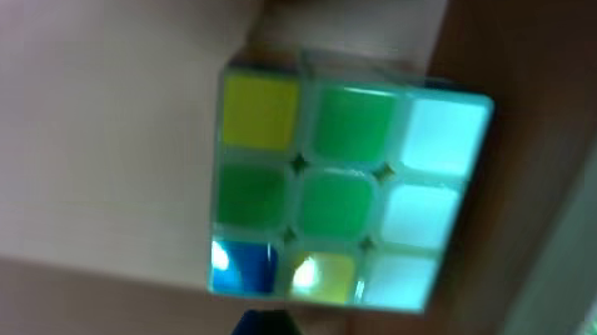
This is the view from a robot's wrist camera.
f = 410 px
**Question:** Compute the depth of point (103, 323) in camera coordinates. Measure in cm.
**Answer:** It's roughly 17.3 cm from the lens.

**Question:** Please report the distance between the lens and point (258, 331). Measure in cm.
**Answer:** 7.9 cm from the camera.

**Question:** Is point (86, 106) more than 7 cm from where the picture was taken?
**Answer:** yes

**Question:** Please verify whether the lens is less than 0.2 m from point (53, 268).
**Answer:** yes

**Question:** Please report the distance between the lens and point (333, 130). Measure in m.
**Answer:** It's roughly 0.087 m from the lens.

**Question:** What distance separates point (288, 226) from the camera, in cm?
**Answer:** 9.4 cm or so.

